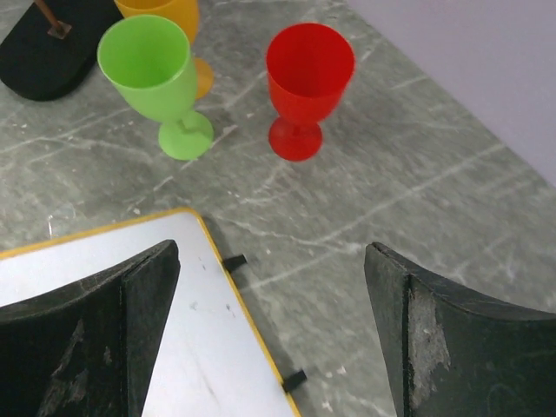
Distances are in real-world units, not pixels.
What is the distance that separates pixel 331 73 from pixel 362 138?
0.479ft

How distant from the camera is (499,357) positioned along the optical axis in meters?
0.061

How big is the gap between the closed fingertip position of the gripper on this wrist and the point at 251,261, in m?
0.287

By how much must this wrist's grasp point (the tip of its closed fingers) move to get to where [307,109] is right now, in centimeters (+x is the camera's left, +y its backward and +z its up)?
(-2.5, -17.7, 11.0)

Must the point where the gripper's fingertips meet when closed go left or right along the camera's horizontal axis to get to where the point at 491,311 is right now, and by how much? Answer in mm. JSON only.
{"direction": "right", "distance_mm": 47}

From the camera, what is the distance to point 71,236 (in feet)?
1.084

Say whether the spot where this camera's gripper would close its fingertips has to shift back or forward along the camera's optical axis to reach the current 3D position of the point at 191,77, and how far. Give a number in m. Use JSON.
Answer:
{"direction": "forward", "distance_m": 0.184}

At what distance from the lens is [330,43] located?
1.101 ft

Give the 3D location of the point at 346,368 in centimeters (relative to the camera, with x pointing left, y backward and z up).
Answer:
(-7.3, -40.1, -19.2)

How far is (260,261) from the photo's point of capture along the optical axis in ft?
1.409

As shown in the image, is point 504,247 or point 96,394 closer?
point 96,394

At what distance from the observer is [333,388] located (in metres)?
0.394

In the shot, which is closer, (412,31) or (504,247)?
(504,247)

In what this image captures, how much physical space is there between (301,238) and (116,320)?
1.165ft

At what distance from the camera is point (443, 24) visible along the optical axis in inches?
17.43

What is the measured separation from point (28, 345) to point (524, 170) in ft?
1.883

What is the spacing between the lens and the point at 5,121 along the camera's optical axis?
465mm

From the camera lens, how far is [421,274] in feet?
0.340

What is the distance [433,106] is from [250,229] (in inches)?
12.68

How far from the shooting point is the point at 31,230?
1.403ft

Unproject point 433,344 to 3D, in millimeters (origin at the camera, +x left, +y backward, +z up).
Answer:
(-38, -86, -35)

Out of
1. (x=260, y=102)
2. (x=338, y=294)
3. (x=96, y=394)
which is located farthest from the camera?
(x=260, y=102)

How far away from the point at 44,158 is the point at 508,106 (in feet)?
2.043

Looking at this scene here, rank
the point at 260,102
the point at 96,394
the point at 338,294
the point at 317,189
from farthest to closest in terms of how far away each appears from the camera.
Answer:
the point at 260,102
the point at 317,189
the point at 338,294
the point at 96,394

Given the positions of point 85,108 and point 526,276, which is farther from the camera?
point 85,108

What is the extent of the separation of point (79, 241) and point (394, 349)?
324 mm

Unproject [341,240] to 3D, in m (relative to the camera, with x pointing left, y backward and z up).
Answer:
(-0.074, -0.441, -0.044)
